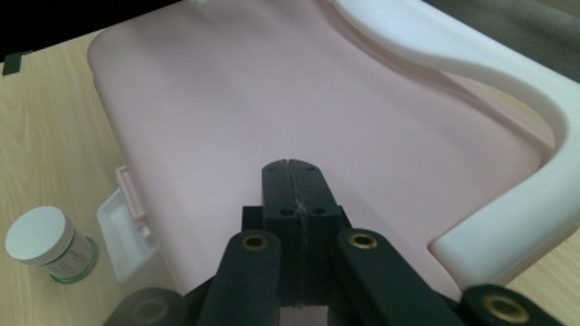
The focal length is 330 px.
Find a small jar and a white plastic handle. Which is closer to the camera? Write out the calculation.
Small jar: pixel (45, 244), depth ~ 22.1 cm
White plastic handle: pixel (498, 241), depth ~ 8.8 cm
Depths: 8.8 < 22.1
Closer: white plastic handle
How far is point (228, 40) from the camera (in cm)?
18.6
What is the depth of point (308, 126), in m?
0.14
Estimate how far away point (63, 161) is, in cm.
33.3
